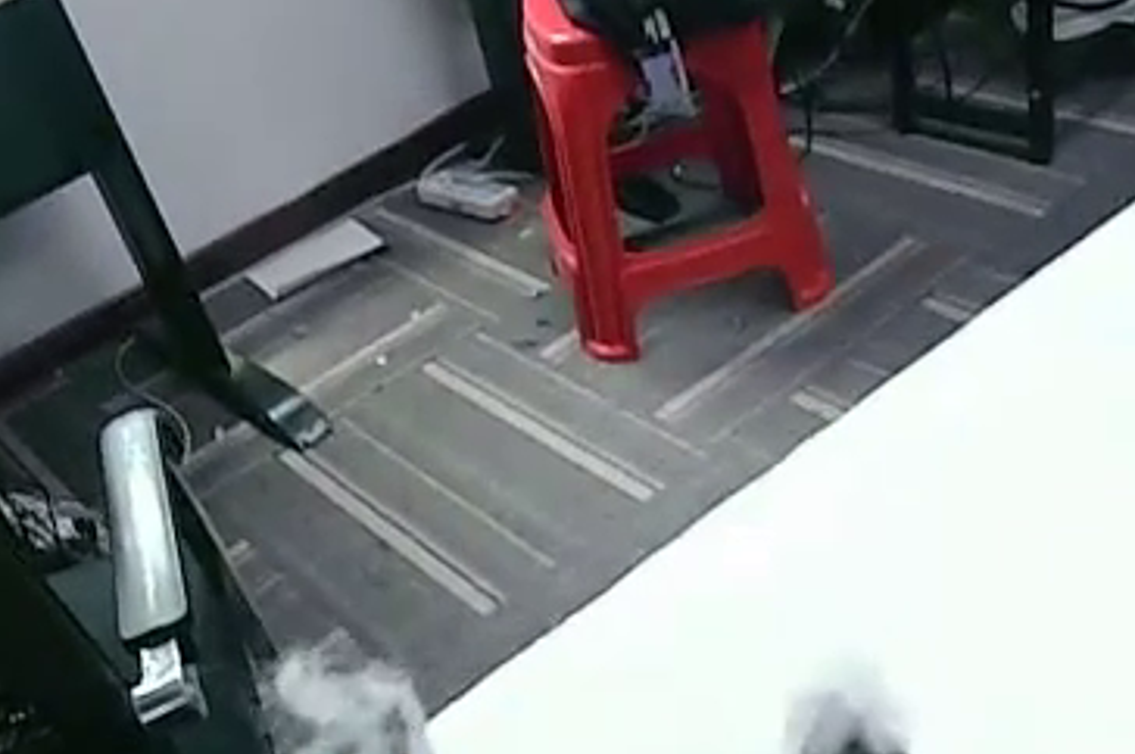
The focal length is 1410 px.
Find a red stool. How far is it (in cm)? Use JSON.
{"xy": [581, 82], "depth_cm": 154.5}
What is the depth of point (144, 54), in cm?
190.0
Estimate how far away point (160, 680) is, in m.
0.659
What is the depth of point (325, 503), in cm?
161.2
